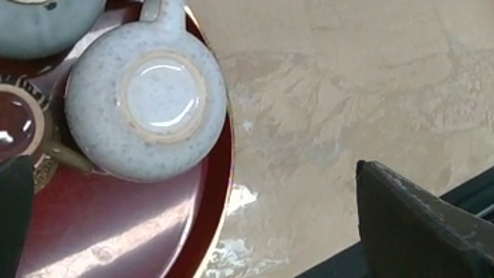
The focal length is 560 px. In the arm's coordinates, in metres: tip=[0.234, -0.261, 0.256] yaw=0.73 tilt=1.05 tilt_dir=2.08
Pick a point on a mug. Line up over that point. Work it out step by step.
Mug: at (146, 91)
Spot straight below the gripper: (83, 171)
Gap right in the image ≈ 0.026 m
Gap up in the image ≈ 0.044 m
Image right, in the arm's axes = (cos(yaw), sin(yaw)) = (cos(0.73), sin(0.73)) = (0.745, 0.667)
Image up, in the arm's axes = (-sin(yaw), cos(yaw)) = (-0.667, 0.745)
Move = gap right × image right + gap up × image up = 0.026 × (0.745, 0.667) + 0.044 × (-0.667, 0.745) = (-0.010, 0.050) m
Target = tip + move = (0.234, -0.261) + (-0.010, 0.050) = (0.224, -0.211) m
Length of the move = √((-0.010)² + 0.050²) = 0.051 m
Lined up already (within 0.02 m)? 0.051 ≥ 0.02, so no
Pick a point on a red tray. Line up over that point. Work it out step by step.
Red tray: at (118, 247)
Spot straight below the gripper: (83, 171)
Gap right in the image ≈ 0.031 m
Gap up in the image ≈ -0.051 m
Image right, in the arm's axes = (cos(yaw), sin(yaw)) = (cos(0.73), sin(0.73)) = (0.745, 0.667)
Image up, in the arm's axes = (-sin(yaw), cos(yaw)) = (-0.667, 0.745)
Move = gap right × image right + gap up × image up = 0.031 × (0.745, 0.667) + (-0.051) × (-0.667, 0.745) = (0.057, -0.017) m
Target = tip + move = (0.234, -0.261) + (0.057, -0.017) = (0.291, -0.278) m
Length of the move = √(0.057² + (-0.017)²) = 0.059 m
Lined up already (within 0.02 m)? 0.059 ≥ 0.02, so no
